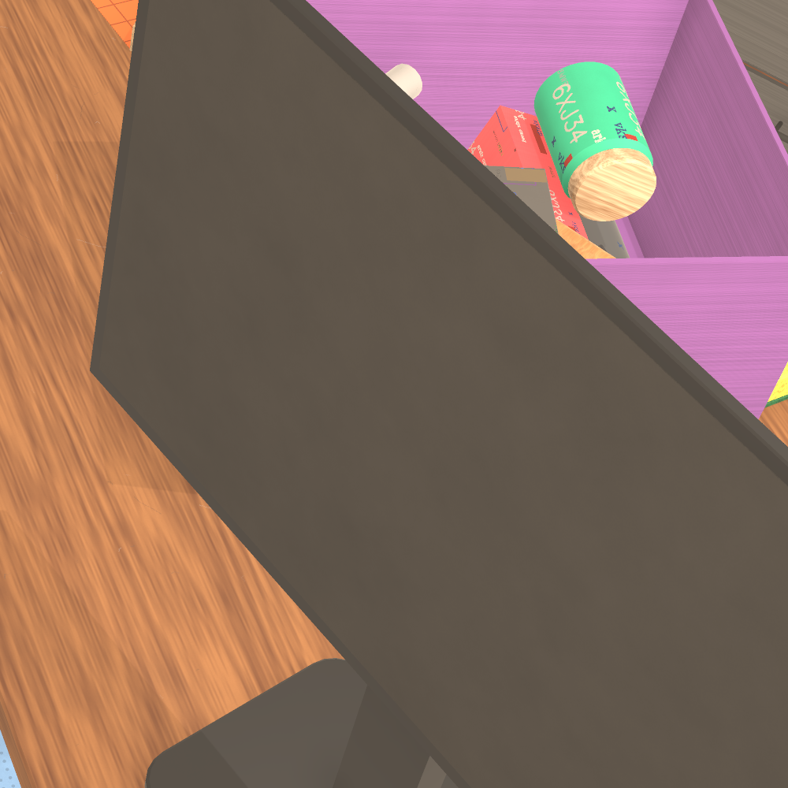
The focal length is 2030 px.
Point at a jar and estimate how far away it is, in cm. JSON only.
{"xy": [595, 141], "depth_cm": 142.6}
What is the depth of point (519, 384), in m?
0.912
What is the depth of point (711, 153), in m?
1.507
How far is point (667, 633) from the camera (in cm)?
90.0
